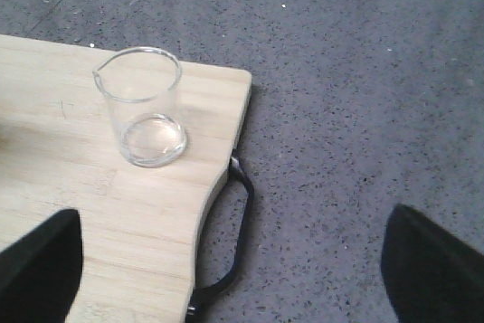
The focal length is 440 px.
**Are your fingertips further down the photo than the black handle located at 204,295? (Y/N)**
N

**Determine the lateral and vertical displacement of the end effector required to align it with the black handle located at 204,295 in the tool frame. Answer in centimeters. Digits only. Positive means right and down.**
-1.8, 9.2

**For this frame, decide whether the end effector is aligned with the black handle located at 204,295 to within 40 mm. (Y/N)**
N

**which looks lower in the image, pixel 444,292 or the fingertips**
pixel 444,292

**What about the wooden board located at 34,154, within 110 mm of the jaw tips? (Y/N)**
N

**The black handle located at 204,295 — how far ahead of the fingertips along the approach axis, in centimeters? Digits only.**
8.1

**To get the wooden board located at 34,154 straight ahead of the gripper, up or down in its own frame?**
down

